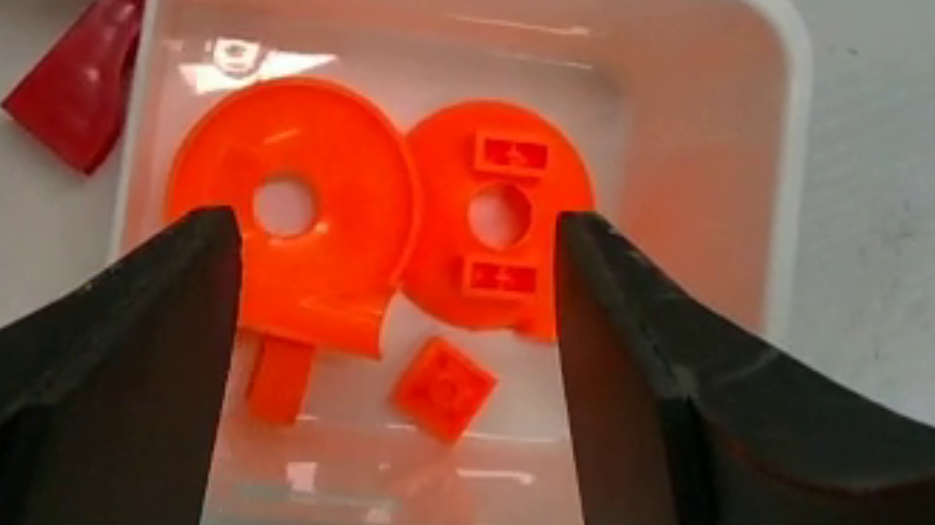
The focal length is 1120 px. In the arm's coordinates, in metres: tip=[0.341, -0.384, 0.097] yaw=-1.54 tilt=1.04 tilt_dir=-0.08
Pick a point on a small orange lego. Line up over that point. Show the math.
Small orange lego: at (443, 389)
Going straight down, the gripper lands at: (362, 245)
Offset right in the picture ≈ 0.018 m
Offset up in the picture ≈ -0.029 m
Picture right, in the arm's axes = (cos(yaw), sin(yaw)) = (cos(-1.54), sin(-1.54)) = (0.031, -1.000)
Picture up, in the arm's axes = (-sin(yaw), cos(yaw)) = (1.000, 0.031)
Move = offset right · picture right + offset up · picture up = 0.018 · (0.031, -1.000) + (-0.029) · (1.000, 0.031) = (-0.028, -0.019) m
New position = tip + move = (0.341, -0.384) + (-0.028, -0.019) = (0.313, -0.403) m
Length of the move = √((-0.028)² + (-0.019)²) = 0.034 m
Lined up before moving (within 0.02 m)? 0.034 ≥ 0.02, so no
